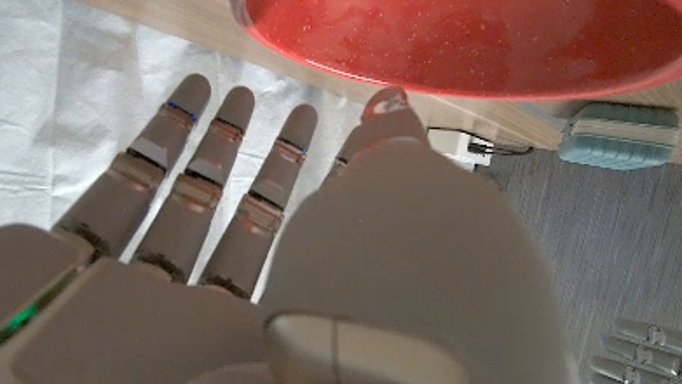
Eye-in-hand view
<question>depth of the spot at [456, 128]</question>
<answer>78.3 cm</answer>
<question>How far apart are the spot at [660, 266] and the bowl near [595, 44] in real space, point to point?</question>
<answer>191.5 cm</answer>
<question>Could you figure out which of the bowl near [595, 44] and the spot at [438, 20] is farther away?</question>
<answer>The spot at [438, 20]</answer>
<question>closer one? the spot at [572, 105] / the spot at [546, 189]</question>
<answer>The spot at [572, 105]</answer>
<question>What is the depth value of the spot at [660, 266]?</question>
<answer>171.7 cm</answer>
<question>Verify: the spot at [661, 150] has smaller depth from the camera than the spot at [571, 267]. (Y/N)</question>
<answer>Y</answer>
